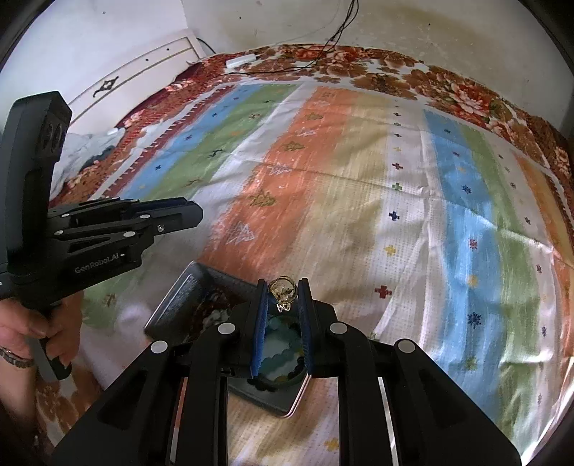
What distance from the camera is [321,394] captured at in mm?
162

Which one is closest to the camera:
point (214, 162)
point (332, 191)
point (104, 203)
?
point (104, 203)

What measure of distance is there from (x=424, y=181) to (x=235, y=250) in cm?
31.6

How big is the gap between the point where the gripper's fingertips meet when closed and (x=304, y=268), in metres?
0.126

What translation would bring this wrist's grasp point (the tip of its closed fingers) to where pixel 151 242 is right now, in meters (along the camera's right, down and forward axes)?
(-0.084, -0.032, -0.012)

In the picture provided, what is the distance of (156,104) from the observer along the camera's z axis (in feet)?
2.133

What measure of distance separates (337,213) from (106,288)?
1.204 ft

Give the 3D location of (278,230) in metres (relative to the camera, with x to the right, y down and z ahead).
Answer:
(-0.010, -0.006, 0.289)

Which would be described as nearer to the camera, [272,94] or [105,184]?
[105,184]

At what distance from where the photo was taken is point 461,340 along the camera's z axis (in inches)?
6.82

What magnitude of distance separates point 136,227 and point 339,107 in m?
0.528

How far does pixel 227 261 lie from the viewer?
26.9 centimetres

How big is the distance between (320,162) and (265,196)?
11.4 cm

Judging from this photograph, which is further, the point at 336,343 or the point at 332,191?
the point at 332,191

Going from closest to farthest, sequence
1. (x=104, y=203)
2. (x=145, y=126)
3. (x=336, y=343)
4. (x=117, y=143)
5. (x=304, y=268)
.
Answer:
1. (x=336, y=343)
2. (x=104, y=203)
3. (x=304, y=268)
4. (x=117, y=143)
5. (x=145, y=126)

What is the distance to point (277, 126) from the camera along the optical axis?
442 mm

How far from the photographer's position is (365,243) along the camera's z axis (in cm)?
26.6

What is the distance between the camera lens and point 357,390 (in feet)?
0.150

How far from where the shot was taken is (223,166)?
1.231ft

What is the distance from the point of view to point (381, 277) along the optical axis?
0.239 metres

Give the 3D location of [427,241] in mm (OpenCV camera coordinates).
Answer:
(189, 9, 253)

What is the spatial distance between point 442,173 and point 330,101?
33.6cm

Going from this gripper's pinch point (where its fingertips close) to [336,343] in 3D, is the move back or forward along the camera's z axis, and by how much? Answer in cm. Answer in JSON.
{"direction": "back", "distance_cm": 6.0}

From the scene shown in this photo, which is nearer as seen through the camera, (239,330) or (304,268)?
(239,330)

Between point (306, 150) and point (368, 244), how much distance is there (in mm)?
214

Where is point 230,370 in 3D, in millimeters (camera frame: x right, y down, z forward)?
(-18, 44, 60)

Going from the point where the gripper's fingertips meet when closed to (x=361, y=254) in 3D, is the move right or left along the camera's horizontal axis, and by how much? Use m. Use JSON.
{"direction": "right", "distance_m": 0.091}
